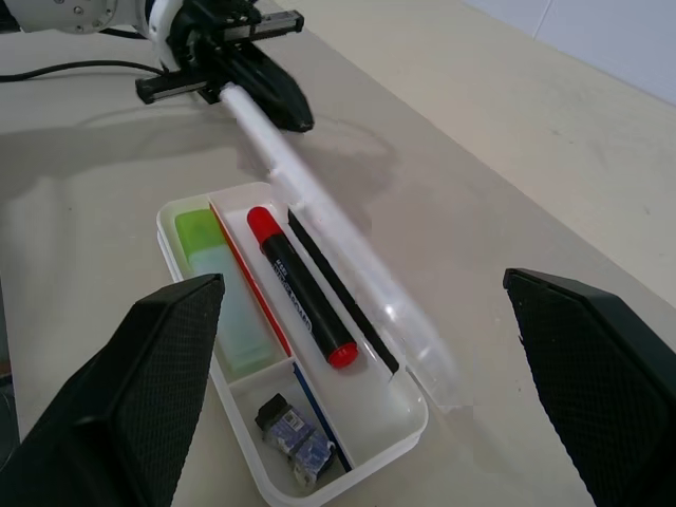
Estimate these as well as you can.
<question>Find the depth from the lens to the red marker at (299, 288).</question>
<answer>9.9 inches, roughly.</answer>
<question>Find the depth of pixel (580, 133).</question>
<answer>18.1 inches, roughly.</answer>
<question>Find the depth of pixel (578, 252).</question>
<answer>12.7 inches, roughly.</answer>
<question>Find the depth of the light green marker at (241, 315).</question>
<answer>10.0 inches, roughly.</answer>
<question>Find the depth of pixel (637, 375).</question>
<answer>2.4 inches, roughly.</answer>
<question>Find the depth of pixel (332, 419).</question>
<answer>8.3 inches, roughly.</answer>
